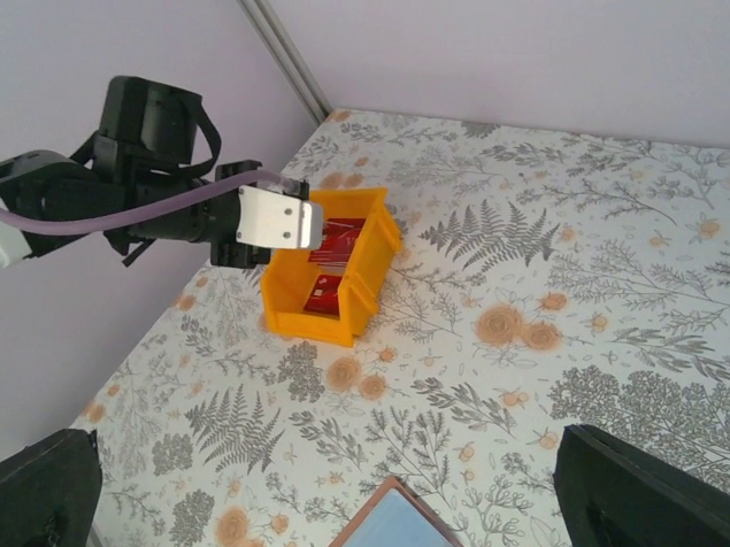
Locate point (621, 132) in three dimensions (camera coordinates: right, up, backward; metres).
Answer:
(0.283, 0.156, -0.573)

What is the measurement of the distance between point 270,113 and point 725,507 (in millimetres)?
846

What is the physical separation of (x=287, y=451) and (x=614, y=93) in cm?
50.8

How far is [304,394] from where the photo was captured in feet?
1.804

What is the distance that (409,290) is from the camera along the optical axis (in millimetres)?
573

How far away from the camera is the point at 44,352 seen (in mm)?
670

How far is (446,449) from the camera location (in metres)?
0.451

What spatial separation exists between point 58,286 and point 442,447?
0.560 metres

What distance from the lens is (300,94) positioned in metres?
0.856

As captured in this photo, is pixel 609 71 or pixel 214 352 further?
pixel 214 352

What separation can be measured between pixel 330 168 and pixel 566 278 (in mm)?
408

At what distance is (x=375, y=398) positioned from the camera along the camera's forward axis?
0.511 meters

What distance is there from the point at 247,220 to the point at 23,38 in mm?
393

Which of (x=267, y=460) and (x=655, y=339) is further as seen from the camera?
(x=267, y=460)

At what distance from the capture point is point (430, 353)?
514mm

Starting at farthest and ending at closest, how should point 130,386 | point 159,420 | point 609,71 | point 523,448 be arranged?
1. point 130,386
2. point 159,420
3. point 609,71
4. point 523,448

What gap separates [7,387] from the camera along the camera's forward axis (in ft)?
2.126

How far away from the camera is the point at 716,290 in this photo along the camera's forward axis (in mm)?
438

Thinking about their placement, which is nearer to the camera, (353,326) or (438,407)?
(438,407)

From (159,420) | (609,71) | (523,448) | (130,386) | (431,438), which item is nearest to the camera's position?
(523,448)

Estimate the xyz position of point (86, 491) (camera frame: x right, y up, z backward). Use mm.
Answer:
(-53, -41, -88)

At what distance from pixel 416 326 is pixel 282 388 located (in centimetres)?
17.2

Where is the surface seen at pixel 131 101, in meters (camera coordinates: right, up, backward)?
(-0.174, 0.128, -0.354)
